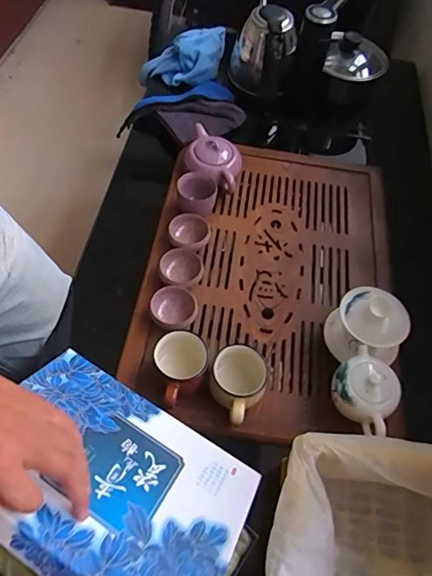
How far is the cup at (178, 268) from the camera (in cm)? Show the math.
Opposite edges: (158, 268), (203, 268)
Actual size ≈ 6.9 cm
Apparent size = 203 − 158 = 45 px
Focal length ≈ 450 px
Depth = focal length × actual size ÷ apparent size = 450 × 6.9 ÷ 45 = 69.0 cm
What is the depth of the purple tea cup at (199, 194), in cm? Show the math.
Opposite edges: (197, 172), (197, 214)
Actual size ≈ 6.9 cm
Apparent size = 214 − 172 = 42 px
Depth = focal length × actual size ÷ apparent size = 450 × 6.9 ÷ 42 = 73.9 cm
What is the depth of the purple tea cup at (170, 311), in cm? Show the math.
Opposite edges: (149, 308), (198, 308)
Actual size ≈ 7.0 cm
Apparent size = 198 − 149 = 49 px
Depth = focal length × actual size ÷ apparent size = 450 × 7.0 ÷ 49 = 64.3 cm
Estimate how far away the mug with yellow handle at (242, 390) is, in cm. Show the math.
Opposite edges: (237, 344), (237, 425)
Actual size ≈ 10.4 cm
Apparent size = 425 − 344 = 81 px
Depth = focal length × actual size ÷ apparent size = 450 × 10.4 ÷ 81 = 57.8 cm
